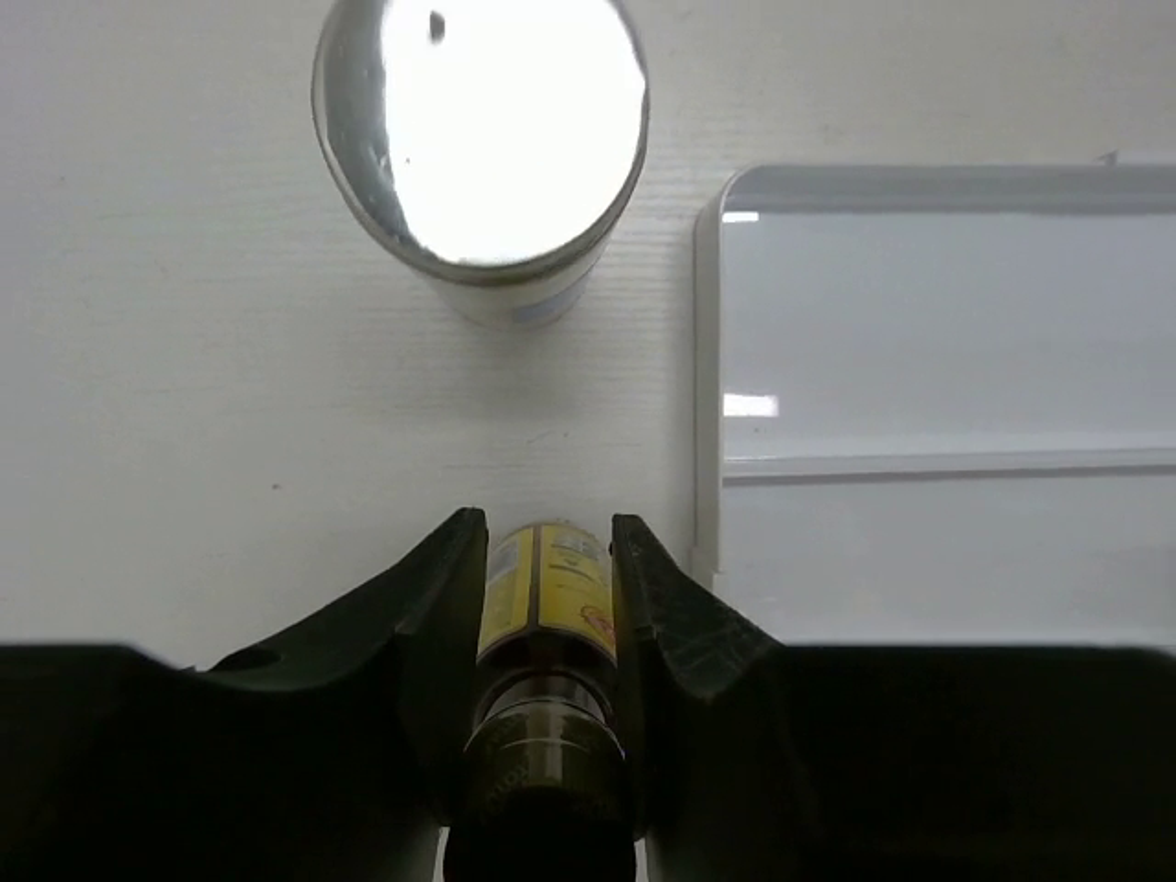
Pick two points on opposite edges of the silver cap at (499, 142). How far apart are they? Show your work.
Actual size ≈ 5.4 cm
Edges: (320, 142), (645, 142)
Size in pixels = 645 − 320 = 325 px
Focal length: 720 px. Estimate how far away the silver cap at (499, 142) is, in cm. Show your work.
Distance from the camera = focal length × actual size / size in pixels = 720 × 5.4 / 325 = 12.0 cm
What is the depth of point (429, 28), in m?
0.12
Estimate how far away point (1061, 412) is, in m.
0.28
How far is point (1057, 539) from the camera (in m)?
0.28
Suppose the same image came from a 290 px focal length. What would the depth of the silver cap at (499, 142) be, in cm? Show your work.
Distance from the camera = focal length × actual size / size in pixels = 290 × 5.4 / 325 = 4.8 cm
